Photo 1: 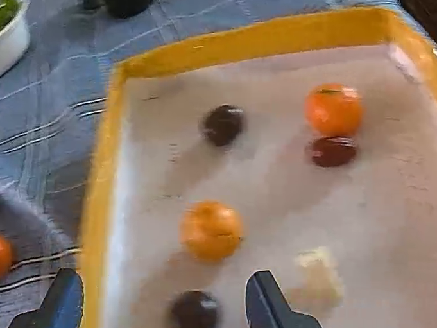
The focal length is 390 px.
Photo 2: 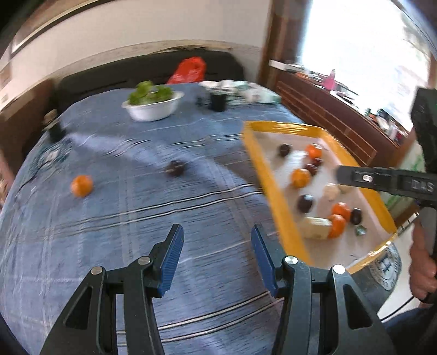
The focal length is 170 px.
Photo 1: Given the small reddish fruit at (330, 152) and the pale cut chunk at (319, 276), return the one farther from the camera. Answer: Farther: the small reddish fruit
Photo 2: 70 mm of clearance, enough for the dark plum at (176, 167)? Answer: yes
